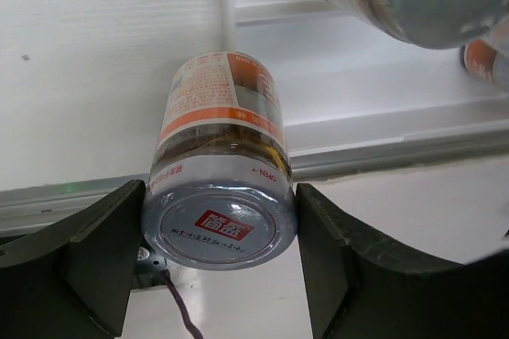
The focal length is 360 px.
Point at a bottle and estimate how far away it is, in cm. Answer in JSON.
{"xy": [218, 213], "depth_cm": 12.4}
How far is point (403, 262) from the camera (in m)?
0.068
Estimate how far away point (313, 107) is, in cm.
30.4
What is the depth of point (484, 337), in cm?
4.2
